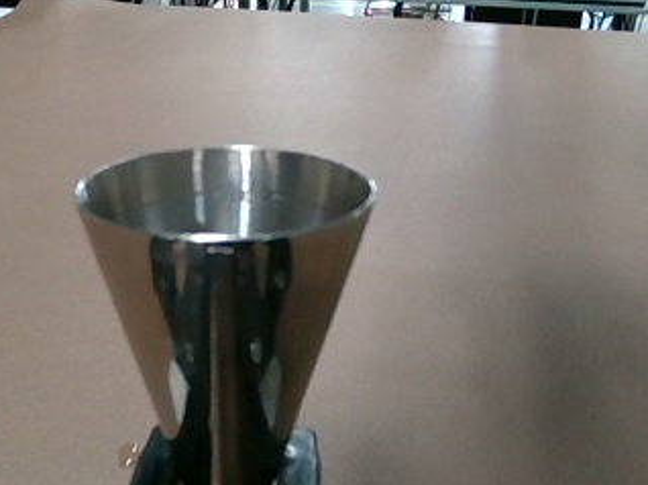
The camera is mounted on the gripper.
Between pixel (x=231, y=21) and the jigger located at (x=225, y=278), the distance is 97 centimetres.
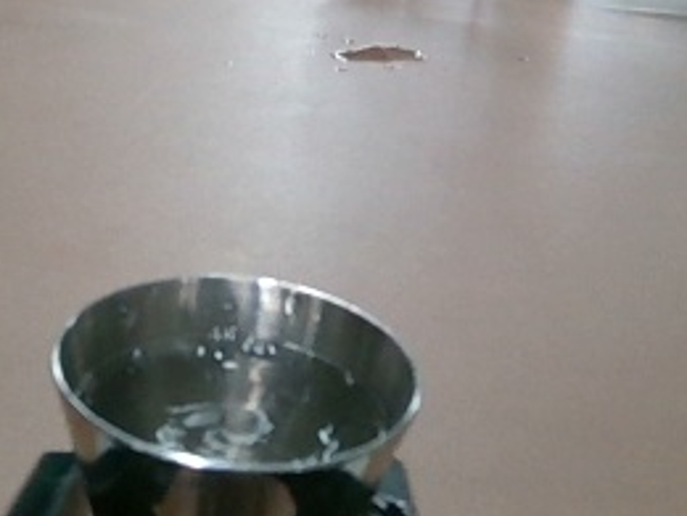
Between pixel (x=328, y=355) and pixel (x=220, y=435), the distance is 2 centimetres.
